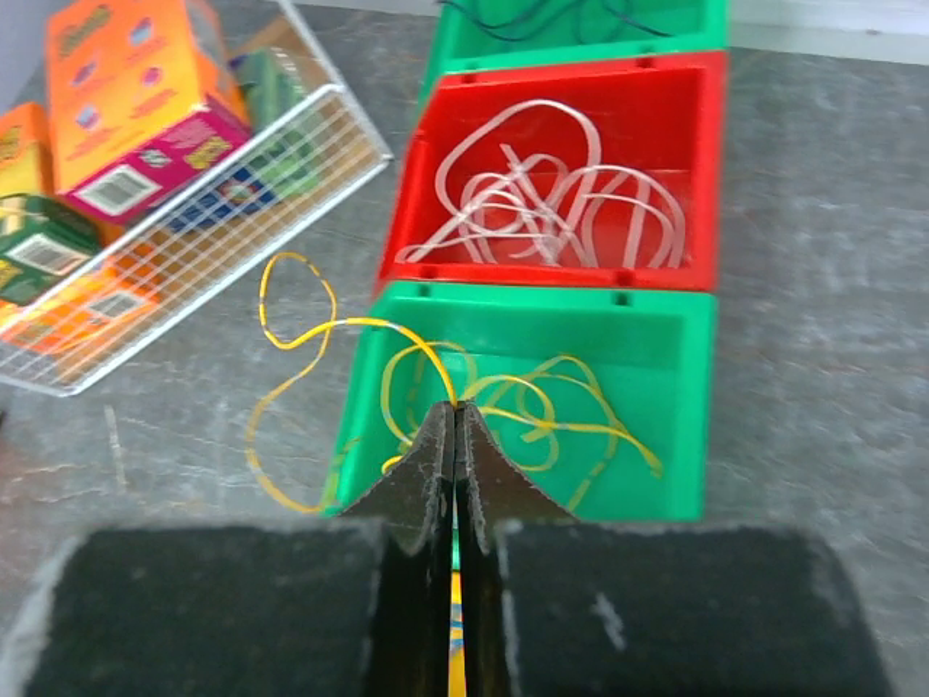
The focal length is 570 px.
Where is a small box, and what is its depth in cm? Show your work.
Pixel: (142, 93)
Edge pixels: (51, 113), (242, 102)
Size in pixels = √((242 - 51)² + (113 - 102)²) = 191 px
True size ≈ 11.5 cm
Depth = focal length × true size / size in pixels = 570 × 11.5 / 191 = 34.3 cm
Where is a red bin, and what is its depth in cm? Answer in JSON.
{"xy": [653, 109], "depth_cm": 28.3}
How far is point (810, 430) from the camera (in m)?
0.266
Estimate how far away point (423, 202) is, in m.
0.329
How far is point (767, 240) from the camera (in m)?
0.301
